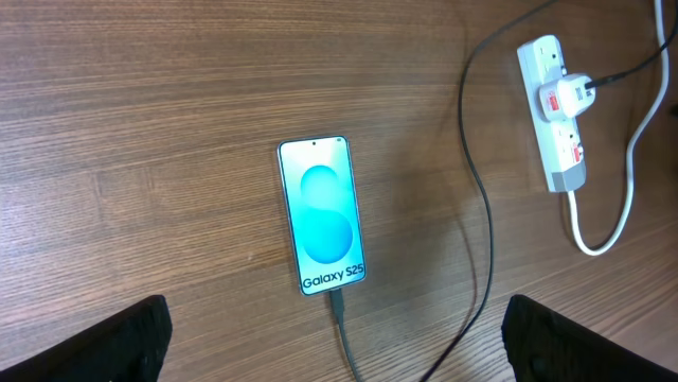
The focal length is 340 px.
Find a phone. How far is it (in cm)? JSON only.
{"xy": [316, 171], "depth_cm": 32.6}
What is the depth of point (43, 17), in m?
0.249
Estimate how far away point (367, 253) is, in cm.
35.9
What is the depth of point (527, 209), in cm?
46.0
